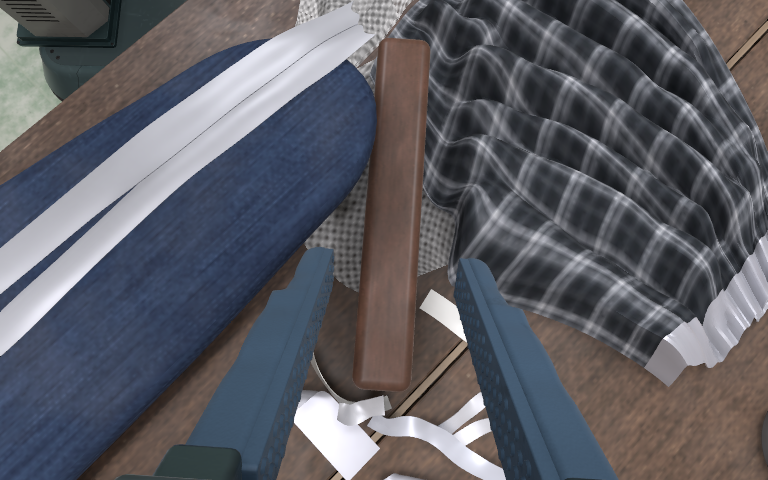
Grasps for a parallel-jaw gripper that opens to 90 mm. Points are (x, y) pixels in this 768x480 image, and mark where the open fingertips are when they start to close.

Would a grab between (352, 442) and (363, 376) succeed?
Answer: Yes

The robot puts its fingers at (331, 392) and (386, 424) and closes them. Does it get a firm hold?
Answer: No

